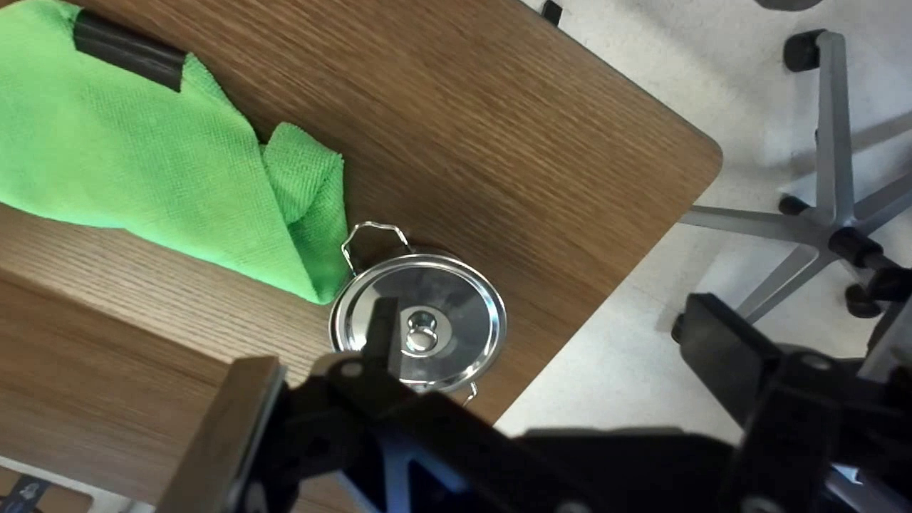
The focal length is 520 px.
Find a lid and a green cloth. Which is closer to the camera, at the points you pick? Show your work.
Lid: pixel (460, 302), depth ~ 29.9 cm
Green cloth: pixel (142, 149), depth ~ 25.9 cm
Depths: 25.9 < 29.9
Closer: green cloth
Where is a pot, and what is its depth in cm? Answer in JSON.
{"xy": [375, 229], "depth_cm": 30.7}
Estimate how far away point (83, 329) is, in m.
0.332
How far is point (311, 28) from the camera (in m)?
0.258
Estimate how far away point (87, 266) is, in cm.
31.2
